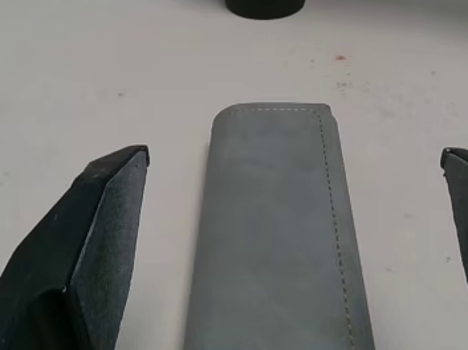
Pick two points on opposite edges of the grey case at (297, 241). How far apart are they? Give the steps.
Physical size ≈ 5.5 cm
Edge pixels: (199, 235), (355, 246)
Size in the image = √((355 − 199)² + (246 − 235)²) = 156 px
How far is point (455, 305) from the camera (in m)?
0.184
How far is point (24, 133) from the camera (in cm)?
27.1
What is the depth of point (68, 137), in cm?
26.7
